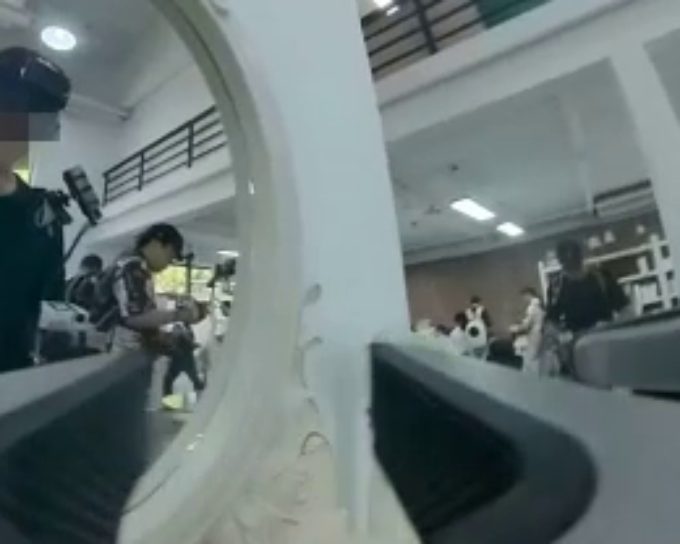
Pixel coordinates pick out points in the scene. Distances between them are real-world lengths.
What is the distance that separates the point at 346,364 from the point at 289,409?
137 mm

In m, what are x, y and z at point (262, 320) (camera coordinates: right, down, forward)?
(-0.081, 0.054, 0.429)

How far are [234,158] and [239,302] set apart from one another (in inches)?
6.96

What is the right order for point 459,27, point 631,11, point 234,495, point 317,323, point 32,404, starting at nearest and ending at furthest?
1. point 32,404
2. point 234,495
3. point 317,323
4. point 631,11
5. point 459,27

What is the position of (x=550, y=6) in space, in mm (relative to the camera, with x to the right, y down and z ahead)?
(1529, -1699, 2186)

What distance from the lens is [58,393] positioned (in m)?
0.060

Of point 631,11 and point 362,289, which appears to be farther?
point 631,11

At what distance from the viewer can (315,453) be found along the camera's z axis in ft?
1.508

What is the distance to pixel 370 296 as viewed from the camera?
2.160 ft

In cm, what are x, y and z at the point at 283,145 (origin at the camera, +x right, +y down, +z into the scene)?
(-6.9, -15.7, 47.1)

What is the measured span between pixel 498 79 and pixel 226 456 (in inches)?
113.48

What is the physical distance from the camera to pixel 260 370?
41.3cm

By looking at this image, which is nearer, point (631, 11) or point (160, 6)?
point (160, 6)

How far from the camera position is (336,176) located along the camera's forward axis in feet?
2.042

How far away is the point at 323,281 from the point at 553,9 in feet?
9.250

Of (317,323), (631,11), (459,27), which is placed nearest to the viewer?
(317,323)

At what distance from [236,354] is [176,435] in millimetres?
101

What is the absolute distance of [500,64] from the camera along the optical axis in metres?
2.469

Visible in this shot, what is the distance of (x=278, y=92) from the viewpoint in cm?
50.6

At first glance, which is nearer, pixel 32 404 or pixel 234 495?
pixel 32 404

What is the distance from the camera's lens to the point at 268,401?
0.412m

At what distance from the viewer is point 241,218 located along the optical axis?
1.513 ft

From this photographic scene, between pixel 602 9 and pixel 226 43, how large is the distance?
9.225 feet
